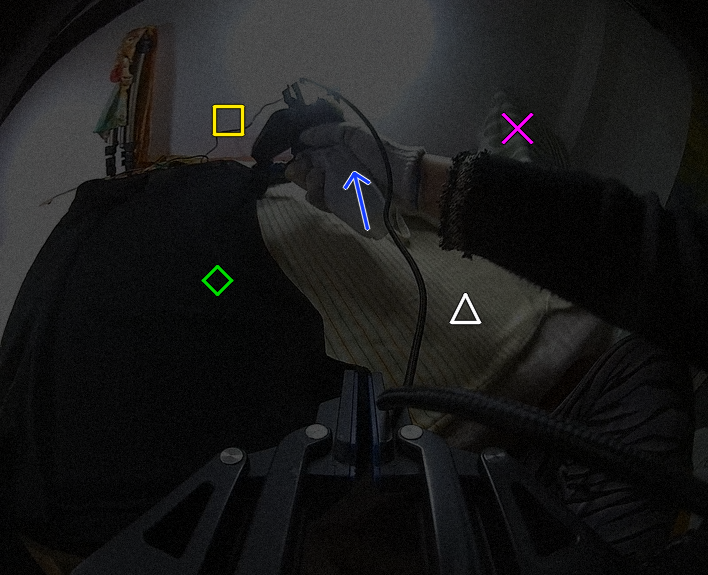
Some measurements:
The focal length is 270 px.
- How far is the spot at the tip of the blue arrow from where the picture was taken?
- 191 mm
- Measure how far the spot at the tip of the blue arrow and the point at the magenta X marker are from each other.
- 826 mm
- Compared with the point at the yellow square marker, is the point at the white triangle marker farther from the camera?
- no
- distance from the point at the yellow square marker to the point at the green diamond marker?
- 479 mm
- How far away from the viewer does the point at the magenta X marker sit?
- 615 mm
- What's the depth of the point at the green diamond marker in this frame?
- 199 mm
